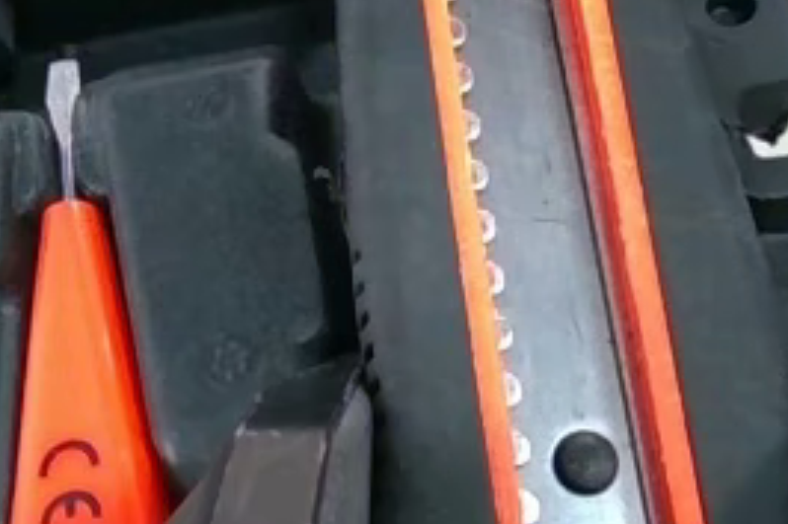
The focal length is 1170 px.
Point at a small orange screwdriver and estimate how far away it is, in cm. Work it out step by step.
Location: (90, 492)
Opposite edges: (18, 441), (154, 453)
Apparent size = √((154 - 18)² + (453 - 441)²) = 137 px
Real size ≈ 1.2 cm
Depth = focal length × real size / apparent size = 1170 × 1.2 / 137 = 10.2 cm
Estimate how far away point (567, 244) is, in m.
0.115
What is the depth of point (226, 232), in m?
0.111
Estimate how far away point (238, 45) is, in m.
0.135
